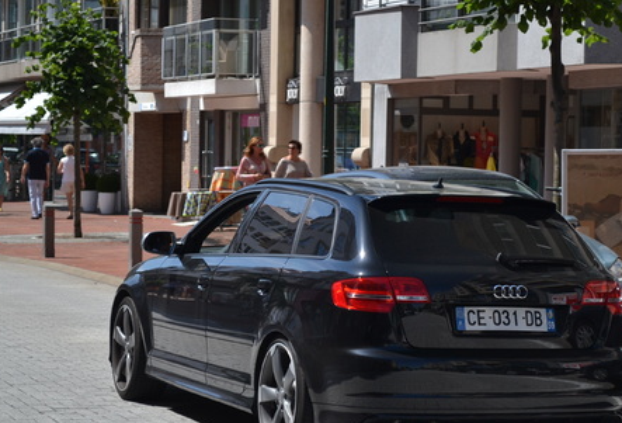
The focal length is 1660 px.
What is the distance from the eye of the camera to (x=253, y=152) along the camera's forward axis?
28765mm

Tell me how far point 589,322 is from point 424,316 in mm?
926

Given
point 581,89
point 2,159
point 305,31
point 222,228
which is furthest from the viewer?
point 2,159

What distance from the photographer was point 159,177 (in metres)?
46.8

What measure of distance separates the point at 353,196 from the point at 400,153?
24.8 metres

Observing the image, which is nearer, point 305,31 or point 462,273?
point 462,273

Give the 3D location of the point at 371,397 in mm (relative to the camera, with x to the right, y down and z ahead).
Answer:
(284, 871, 7788)

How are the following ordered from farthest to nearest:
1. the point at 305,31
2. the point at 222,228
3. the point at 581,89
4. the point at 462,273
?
the point at 305,31, the point at 581,89, the point at 222,228, the point at 462,273

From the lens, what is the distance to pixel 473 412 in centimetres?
785

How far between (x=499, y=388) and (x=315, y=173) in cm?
2949

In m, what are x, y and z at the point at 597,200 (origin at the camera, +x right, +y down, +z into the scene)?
(2.72, -0.11, 15.74)

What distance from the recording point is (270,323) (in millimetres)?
8455

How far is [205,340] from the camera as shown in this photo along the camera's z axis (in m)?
9.32

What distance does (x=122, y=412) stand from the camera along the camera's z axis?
10.0 m

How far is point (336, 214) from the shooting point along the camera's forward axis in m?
8.45

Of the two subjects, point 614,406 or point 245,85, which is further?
point 245,85

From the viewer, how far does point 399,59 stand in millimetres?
30140

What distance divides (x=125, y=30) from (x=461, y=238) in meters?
40.0

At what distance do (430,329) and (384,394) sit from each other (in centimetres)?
39

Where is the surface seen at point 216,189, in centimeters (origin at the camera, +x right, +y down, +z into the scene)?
(-194, -46, 3433)

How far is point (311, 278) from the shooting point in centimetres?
821

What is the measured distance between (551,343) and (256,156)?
20852mm

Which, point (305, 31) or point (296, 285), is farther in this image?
point (305, 31)
